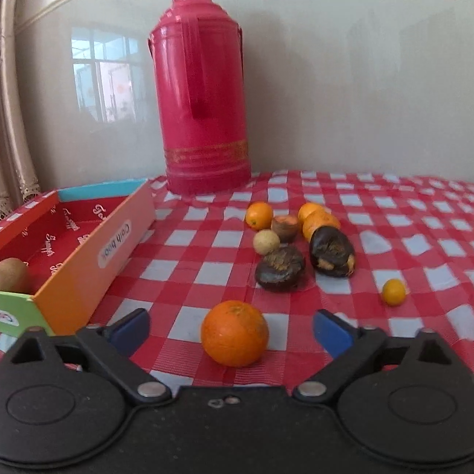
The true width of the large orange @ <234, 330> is 4.0 centimeters.
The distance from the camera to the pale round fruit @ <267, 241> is 24.7 centimeters.
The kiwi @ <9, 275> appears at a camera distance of 19.6 centimeters.
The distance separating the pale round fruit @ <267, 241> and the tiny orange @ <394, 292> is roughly 12.1 centimeters.
